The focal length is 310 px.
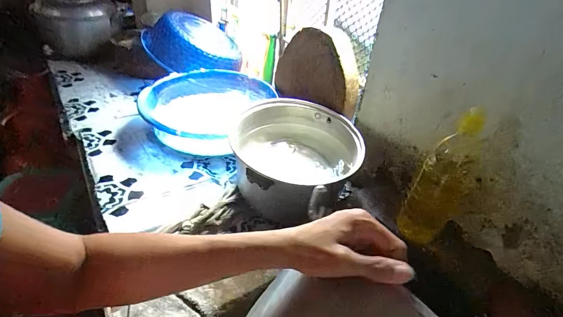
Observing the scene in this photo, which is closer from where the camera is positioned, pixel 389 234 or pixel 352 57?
pixel 389 234

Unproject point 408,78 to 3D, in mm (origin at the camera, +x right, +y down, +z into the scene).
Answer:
(242, -153, 588)

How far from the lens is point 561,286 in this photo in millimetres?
464

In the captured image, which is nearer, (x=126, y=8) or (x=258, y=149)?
(x=258, y=149)

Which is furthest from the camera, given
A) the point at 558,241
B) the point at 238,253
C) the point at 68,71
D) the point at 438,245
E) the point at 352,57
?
the point at 68,71

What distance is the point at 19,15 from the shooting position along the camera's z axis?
7.029 ft

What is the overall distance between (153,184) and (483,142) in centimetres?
64.3

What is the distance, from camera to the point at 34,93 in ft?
5.598

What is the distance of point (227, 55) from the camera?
3.674 ft

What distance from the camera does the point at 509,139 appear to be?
472 mm

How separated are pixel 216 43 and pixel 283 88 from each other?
379mm

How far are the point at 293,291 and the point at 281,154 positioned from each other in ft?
1.360

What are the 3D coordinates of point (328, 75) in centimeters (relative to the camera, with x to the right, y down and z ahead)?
(11.5, -20.0, 75.5)

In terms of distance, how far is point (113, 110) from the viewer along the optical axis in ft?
3.220

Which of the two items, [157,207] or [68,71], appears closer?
[157,207]

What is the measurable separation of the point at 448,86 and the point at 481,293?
1.231ft

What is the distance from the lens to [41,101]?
5.640 ft

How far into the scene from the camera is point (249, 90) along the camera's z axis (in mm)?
1008

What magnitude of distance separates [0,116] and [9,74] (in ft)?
0.765

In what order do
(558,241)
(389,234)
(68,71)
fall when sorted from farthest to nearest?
(68,71)
(558,241)
(389,234)

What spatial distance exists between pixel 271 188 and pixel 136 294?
0.349 meters

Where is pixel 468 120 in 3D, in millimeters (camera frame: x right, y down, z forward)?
(271, -54, 444)

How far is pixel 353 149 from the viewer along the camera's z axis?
711mm
